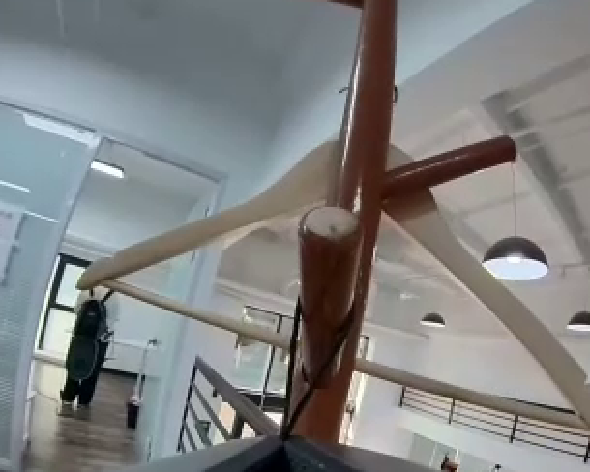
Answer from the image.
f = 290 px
**How far back from the peg seen at (327,238) is the point at (35,333) along the optical axis (m)? Format: JSON**
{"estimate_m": 1.32}

**How far back from the point at (72,449) is the point at (70,273) along the optical axis (m)? Format: JSON**
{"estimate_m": 2.44}

**How far back from the point at (378,109) is the point at (474,246) along the optical axis (m)? Format: JSON**
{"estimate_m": 3.96}

**Could you check if the point at (93,225) is closer to the camera than 5 m? Format: JSON**
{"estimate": true}

**distance camera the point at (542,236)
I need it in m. Format: JSON**
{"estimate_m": 3.51}

